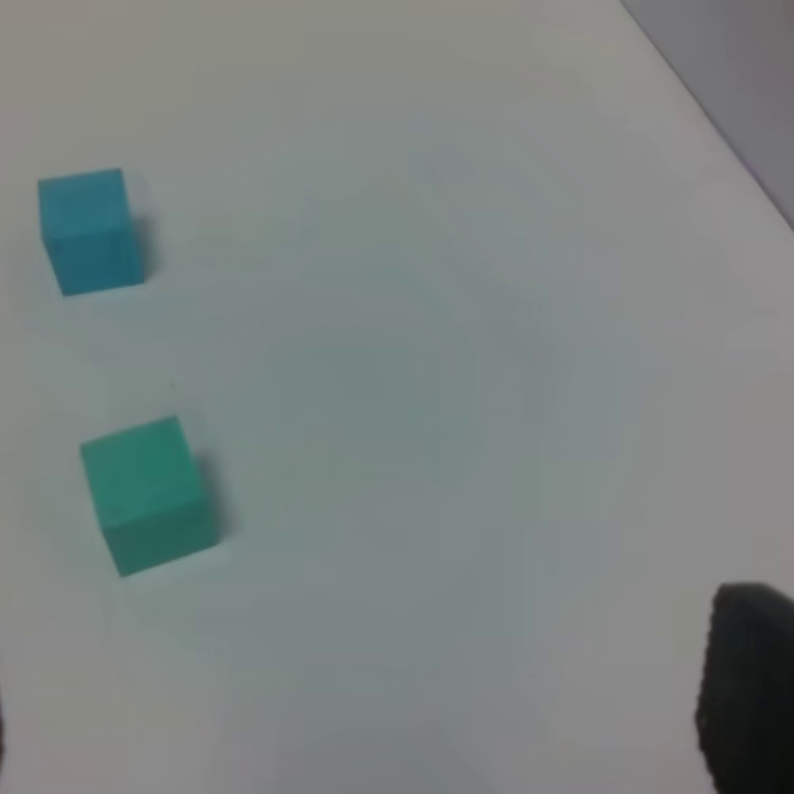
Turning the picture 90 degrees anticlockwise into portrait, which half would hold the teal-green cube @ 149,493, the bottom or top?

Bottom.

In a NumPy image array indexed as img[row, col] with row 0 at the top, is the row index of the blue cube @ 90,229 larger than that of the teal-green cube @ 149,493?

No.

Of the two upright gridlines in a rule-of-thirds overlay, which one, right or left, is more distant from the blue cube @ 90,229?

Right.

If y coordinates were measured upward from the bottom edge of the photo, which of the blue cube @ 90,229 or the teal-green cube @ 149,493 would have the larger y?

The blue cube.

